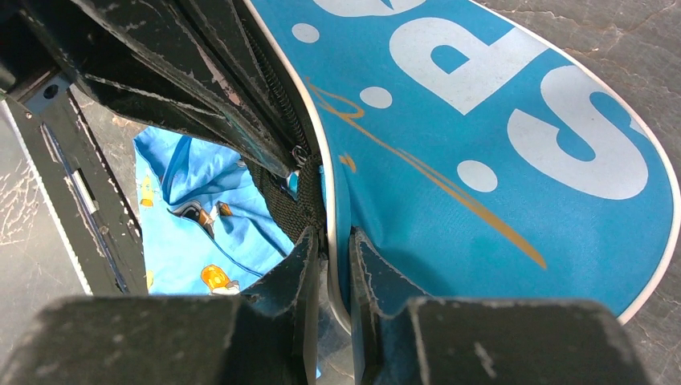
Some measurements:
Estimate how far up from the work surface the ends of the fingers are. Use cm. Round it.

I'd estimate 15 cm.

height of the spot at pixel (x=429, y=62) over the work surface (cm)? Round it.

Its height is 7 cm.

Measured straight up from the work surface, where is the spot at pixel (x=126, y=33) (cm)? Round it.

Its height is 23 cm.

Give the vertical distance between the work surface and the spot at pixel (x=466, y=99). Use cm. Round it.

It's 7 cm up.

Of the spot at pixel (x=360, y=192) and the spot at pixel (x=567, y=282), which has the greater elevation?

The spot at pixel (x=360, y=192) is higher.

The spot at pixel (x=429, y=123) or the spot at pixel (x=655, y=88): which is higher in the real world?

The spot at pixel (x=429, y=123) is higher.

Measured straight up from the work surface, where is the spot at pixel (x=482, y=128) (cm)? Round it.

It's 8 cm up.

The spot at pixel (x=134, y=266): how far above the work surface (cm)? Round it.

Its height is 0 cm.

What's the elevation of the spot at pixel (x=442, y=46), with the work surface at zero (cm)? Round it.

Its height is 6 cm.

